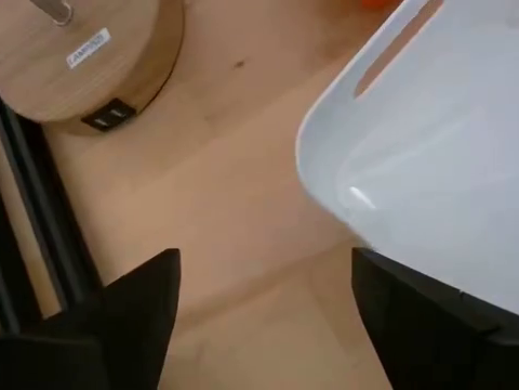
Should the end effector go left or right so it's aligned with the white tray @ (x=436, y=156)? right
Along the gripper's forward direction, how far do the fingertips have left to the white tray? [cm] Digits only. 7.0
